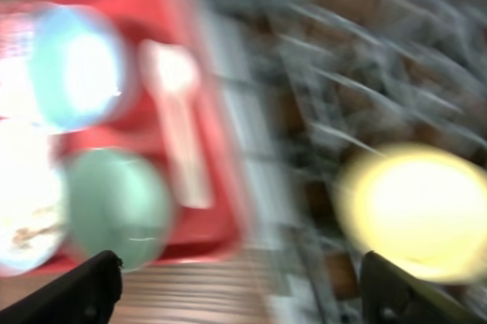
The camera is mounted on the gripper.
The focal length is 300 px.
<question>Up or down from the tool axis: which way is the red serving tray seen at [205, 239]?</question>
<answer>down</answer>
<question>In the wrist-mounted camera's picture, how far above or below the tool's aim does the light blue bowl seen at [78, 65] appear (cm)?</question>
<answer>up: 2.3</answer>
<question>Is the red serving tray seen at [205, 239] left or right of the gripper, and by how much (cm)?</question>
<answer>left: 3.4</answer>
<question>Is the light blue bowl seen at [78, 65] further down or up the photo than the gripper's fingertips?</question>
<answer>up</answer>
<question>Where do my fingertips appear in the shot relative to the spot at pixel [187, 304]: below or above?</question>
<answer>above</answer>
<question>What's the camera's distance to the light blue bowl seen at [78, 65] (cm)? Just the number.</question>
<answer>33.0</answer>
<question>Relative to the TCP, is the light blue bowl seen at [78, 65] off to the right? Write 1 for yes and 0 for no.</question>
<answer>0</answer>
